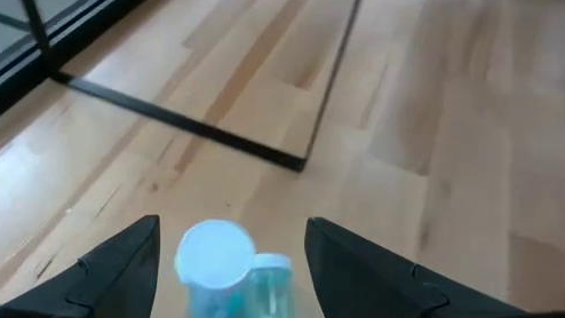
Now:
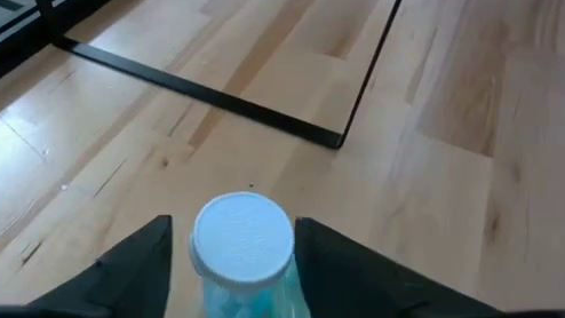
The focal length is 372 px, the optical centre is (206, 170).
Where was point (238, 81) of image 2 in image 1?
[216, 111]
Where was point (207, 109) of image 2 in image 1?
[190, 137]
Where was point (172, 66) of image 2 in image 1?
[158, 98]
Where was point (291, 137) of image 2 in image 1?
[261, 162]
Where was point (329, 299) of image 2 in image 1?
on the gripper
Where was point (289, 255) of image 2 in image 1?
[253, 266]
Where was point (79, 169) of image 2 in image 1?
[80, 195]
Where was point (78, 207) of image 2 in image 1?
[81, 228]
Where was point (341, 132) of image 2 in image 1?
[302, 156]
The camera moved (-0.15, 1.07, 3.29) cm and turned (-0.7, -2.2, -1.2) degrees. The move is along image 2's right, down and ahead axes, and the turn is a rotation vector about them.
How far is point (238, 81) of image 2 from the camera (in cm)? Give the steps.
In image 1: (216, 111)
Lens distortion: small
With the camera's turn undone = (216, 111) rotated by (0.7, 2.2, 1.2) degrees = (232, 107)
Disparity in y = 107 − 81 = 26 px
Pixels from centre = 107 − 170 = -63 px
Depth = (focal length × move down − pixels from centre × move ahead) ÷ disparity = (372 × 1.07 − (-63) × 3.29) ÷ 26 = (398.04 − (-207.27)) ÷ 26 = 605.31 ÷ 26 = 23.3 cm
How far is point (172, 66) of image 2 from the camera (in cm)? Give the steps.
In image 1: (158, 98)
Lens distortion: small
With the camera's turn undone = (158, 98) rotated by (0.7, 2.2, 1.2) degrees = (174, 93)
Disparity in y = 93 − 66 = 27 px
Pixels from centre = 93 − 170 = -77 px
Depth = (focal length × move down − pixels from centre × move ahead) ÷ disparity = (372 × 1.07 − (-77) × 3.29) ÷ 27 = (398.04 − (-253.33)) ÷ 27 = 651.37 ÷ 27 = 24.1 cm
